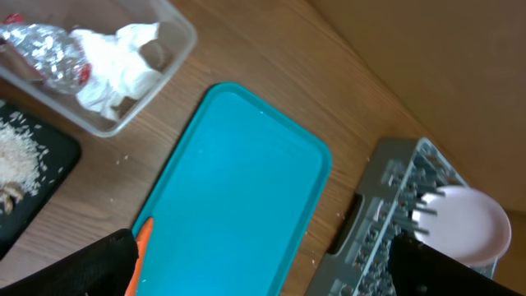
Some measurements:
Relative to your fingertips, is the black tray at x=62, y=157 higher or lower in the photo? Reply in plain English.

In the photo, the black tray at x=62, y=157 appears higher than the fingertips.

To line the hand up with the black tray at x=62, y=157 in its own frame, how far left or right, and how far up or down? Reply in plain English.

The alignment correction needed for the black tray at x=62, y=157 in the gripper's frame is 10.8 in left and 3.8 in down.

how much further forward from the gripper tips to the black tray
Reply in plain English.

Along the gripper's pointing direction, the black tray lies ahead of the fingertips by 9.8 in.

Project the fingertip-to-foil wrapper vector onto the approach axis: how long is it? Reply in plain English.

Along the tool axis, the foil wrapper sits beyond the tool tip by 11.1 in.

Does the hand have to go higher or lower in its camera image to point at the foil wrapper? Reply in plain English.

To point right at the foil wrapper, the image-frame shift for the gripper is up.

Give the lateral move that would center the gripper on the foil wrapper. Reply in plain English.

The lateral shift required before the jaws line up with the foil wrapper is 10.6 in left.

